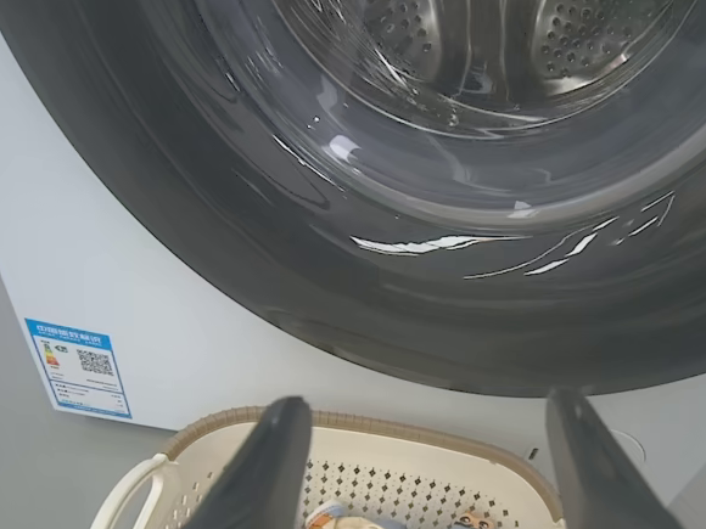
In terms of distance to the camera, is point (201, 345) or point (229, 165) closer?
point (229, 165)

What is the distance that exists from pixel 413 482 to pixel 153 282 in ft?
0.766

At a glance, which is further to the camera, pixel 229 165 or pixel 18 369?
pixel 18 369

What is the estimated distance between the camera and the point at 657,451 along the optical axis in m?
0.456

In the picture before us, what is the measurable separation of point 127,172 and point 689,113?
302 millimetres

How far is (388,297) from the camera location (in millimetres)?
371

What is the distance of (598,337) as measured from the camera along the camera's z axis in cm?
34.9

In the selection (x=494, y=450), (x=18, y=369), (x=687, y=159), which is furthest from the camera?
(x=18, y=369)

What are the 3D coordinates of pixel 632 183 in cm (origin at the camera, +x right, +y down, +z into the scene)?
(15.6, -4.6, 32.3)

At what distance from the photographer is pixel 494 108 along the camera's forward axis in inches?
13.87

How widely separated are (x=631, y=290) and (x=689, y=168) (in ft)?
0.244

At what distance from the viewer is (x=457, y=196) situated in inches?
13.99

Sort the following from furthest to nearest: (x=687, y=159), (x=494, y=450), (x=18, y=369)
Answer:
(x=18, y=369), (x=494, y=450), (x=687, y=159)

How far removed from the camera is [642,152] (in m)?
0.320

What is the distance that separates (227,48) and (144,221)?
0.360 feet

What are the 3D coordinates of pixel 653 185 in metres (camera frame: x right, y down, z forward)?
(0.163, -0.043, 0.311)

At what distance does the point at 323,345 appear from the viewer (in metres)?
0.398

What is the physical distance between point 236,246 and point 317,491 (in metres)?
0.209

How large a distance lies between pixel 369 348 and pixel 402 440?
0.284 feet

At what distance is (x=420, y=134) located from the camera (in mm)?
358

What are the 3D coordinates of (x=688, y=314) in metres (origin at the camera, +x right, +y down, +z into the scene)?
(0.193, 0.029, 0.323)

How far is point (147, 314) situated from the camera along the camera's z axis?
45.0 cm

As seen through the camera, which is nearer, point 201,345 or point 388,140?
point 388,140
